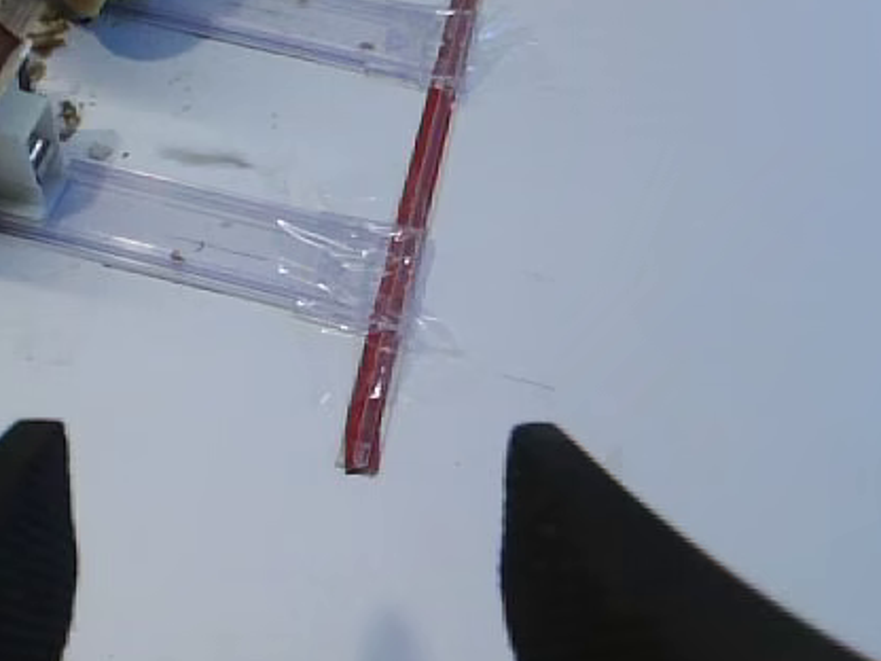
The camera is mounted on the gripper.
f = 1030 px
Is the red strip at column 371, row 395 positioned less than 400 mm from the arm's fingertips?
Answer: yes
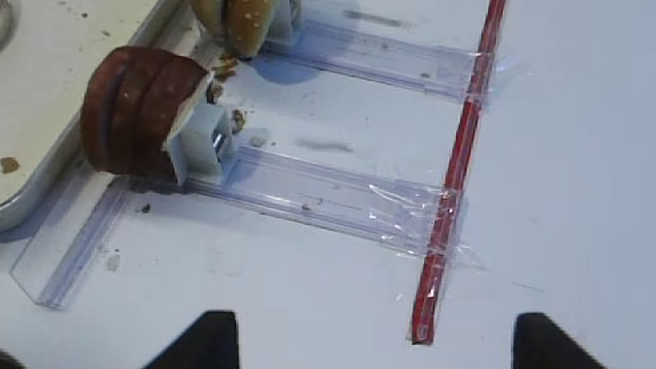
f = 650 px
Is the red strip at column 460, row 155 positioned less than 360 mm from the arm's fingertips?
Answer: yes
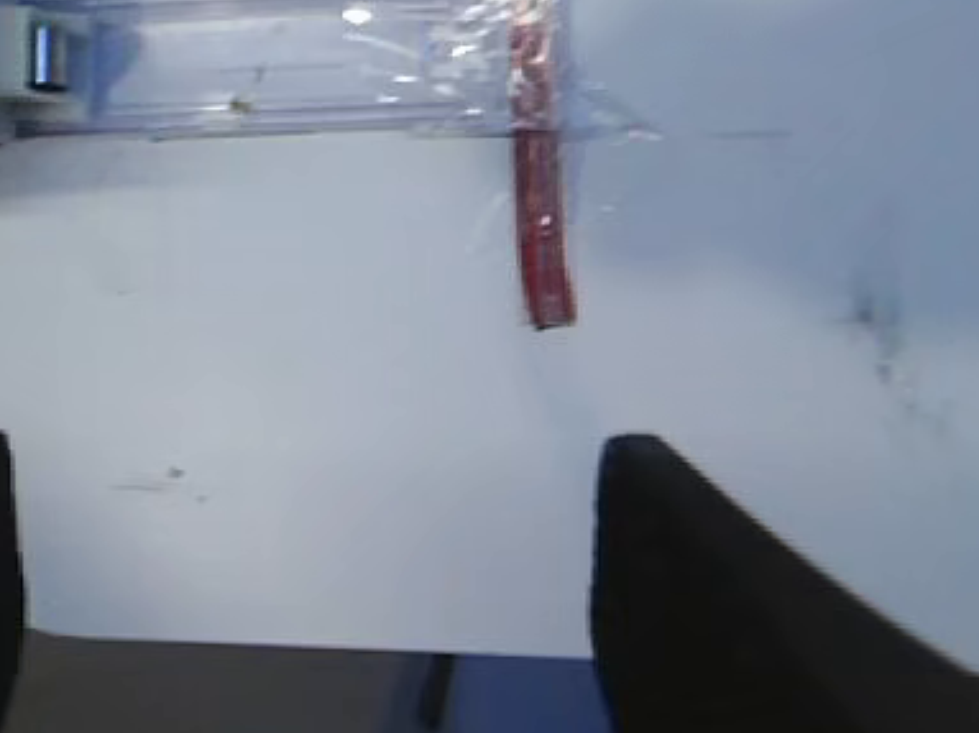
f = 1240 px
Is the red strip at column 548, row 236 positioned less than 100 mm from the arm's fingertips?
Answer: no
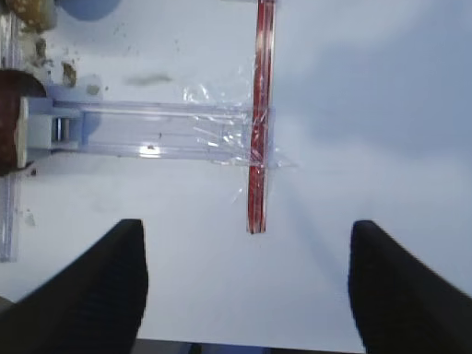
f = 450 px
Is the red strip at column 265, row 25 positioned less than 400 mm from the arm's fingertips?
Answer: yes
